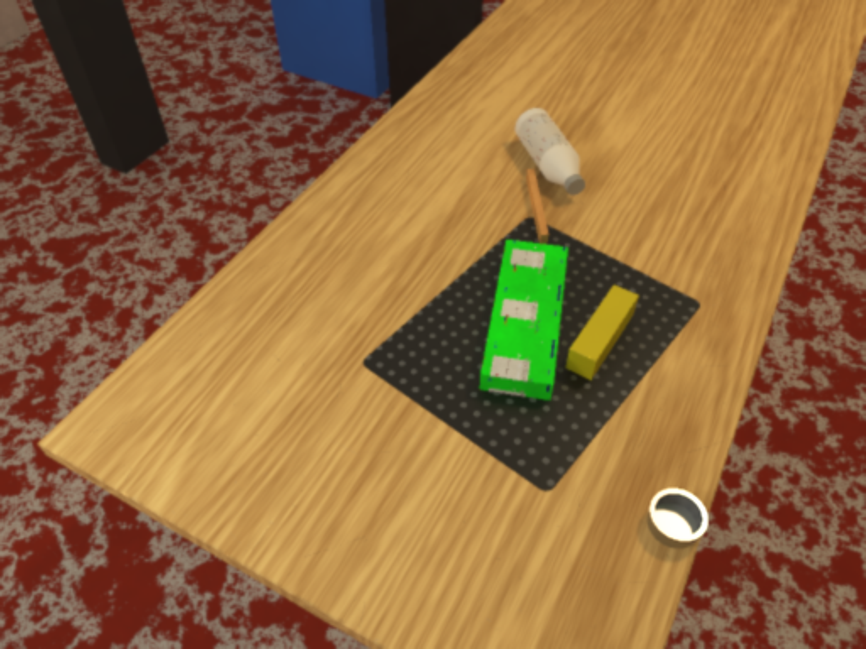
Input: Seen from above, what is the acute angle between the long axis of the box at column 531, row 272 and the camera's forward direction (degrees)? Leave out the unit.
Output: 12
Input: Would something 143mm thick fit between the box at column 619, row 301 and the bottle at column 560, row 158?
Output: yep
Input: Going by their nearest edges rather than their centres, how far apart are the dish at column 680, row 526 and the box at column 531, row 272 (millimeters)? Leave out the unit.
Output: 169
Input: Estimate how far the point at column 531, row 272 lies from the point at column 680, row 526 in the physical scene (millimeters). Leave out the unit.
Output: 378
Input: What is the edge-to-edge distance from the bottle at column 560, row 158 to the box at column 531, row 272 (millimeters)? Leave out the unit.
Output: 132
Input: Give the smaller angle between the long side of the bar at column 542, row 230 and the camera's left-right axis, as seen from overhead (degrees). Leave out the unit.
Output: 88
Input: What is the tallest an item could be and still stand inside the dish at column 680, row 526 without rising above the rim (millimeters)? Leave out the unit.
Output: 21
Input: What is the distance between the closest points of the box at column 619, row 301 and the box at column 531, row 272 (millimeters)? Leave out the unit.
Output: 15
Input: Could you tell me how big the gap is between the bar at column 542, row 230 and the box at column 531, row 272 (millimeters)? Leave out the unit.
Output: 34
